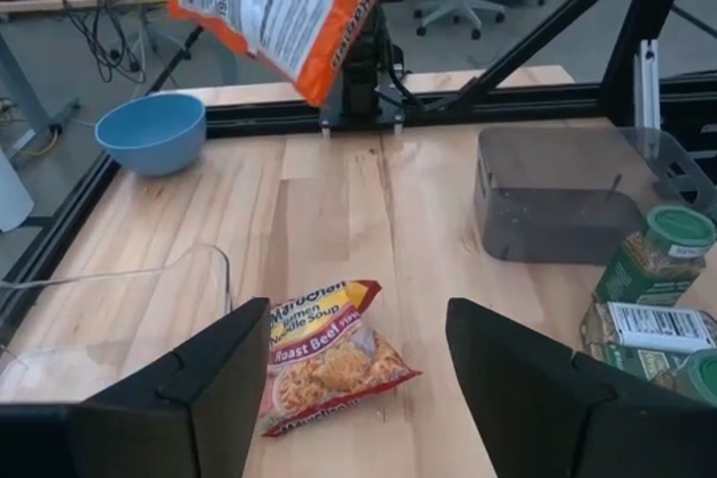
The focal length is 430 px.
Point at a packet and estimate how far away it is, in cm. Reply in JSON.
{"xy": [335, 364], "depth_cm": 32.7}
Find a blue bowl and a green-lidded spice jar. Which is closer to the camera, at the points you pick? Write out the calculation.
Blue bowl: at (137, 132), depth ≈ 61.3 cm
Green-lidded spice jar: at (656, 264), depth ≈ 31.7 cm
Compare the depths: 31.7 < 61.3
Answer: green-lidded spice jar
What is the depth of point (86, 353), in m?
0.40
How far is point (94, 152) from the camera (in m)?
2.27
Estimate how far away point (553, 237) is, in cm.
40.5
